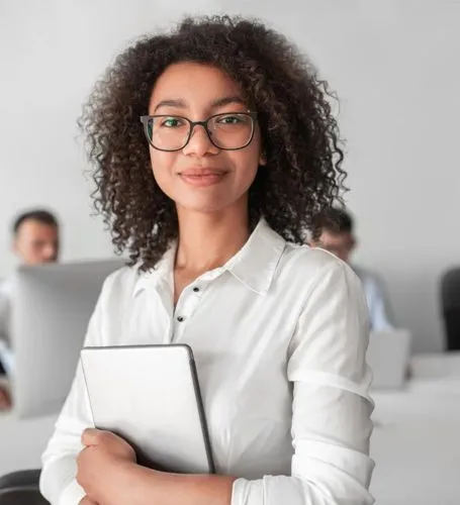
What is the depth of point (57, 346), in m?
2.037
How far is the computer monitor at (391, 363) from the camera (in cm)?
258.4
